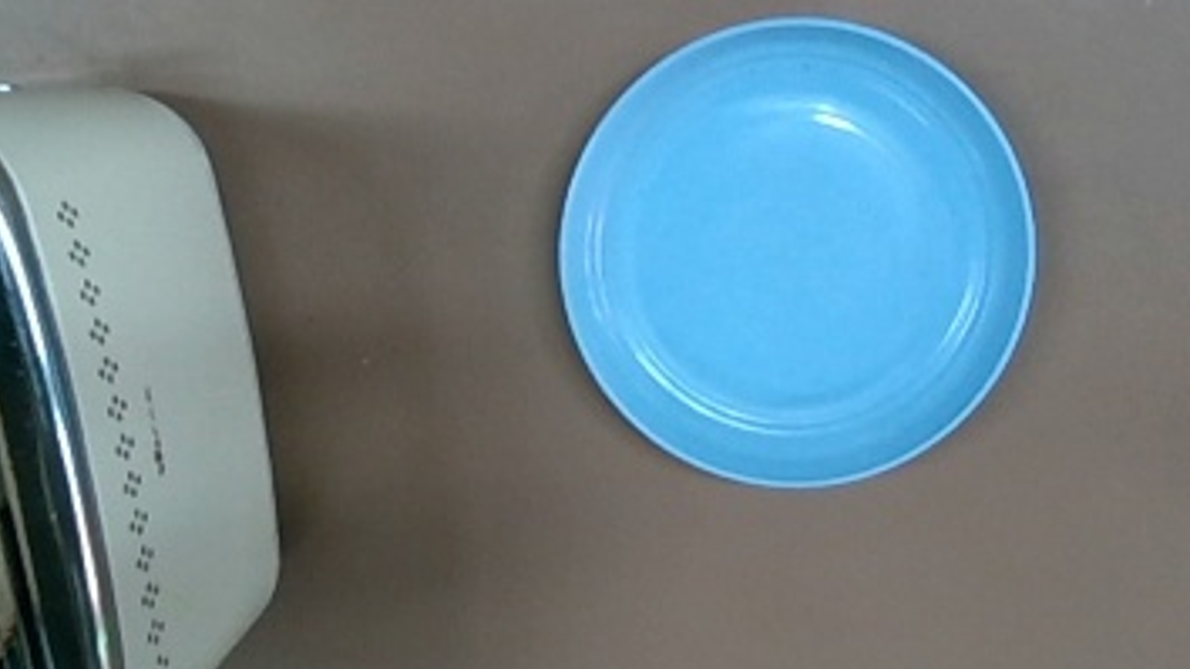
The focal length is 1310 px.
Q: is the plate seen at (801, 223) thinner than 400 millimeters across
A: Yes.
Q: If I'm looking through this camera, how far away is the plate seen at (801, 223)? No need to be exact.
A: 560 millimeters.
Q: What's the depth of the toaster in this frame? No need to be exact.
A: 400 millimeters.
